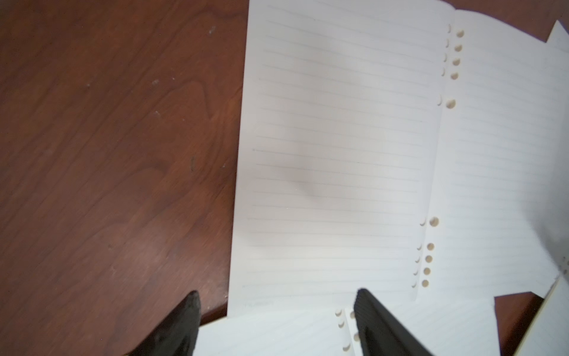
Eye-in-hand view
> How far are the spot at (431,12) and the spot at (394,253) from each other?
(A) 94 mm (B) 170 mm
(B) 170 mm
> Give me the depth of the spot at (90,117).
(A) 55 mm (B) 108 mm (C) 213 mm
(B) 108 mm
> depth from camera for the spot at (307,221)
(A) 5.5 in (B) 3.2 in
(A) 5.5 in
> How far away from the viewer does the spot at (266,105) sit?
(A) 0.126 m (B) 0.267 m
(A) 0.126 m
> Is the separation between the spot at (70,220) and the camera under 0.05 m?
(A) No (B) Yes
(A) No
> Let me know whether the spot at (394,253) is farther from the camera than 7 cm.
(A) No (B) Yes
(B) Yes
